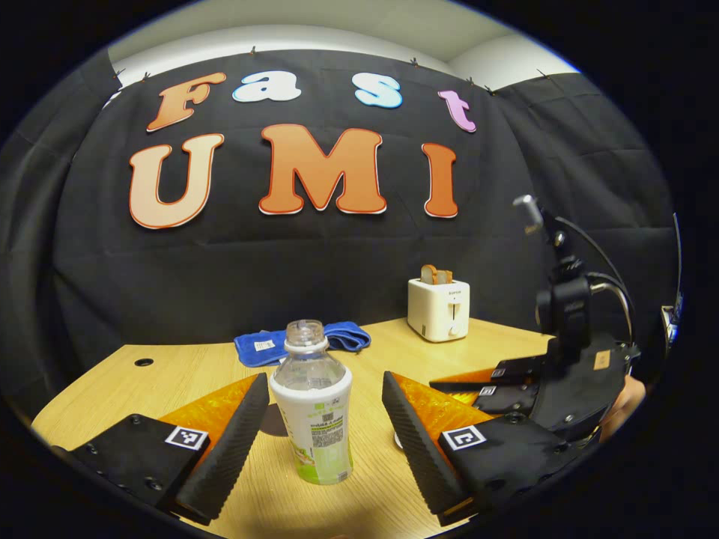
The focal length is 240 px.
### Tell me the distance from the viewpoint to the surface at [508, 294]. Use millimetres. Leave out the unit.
709

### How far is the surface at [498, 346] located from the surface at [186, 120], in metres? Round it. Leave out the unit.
1.06

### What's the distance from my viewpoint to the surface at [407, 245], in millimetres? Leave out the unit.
717

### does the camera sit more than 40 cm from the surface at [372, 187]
yes

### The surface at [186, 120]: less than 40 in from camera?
yes

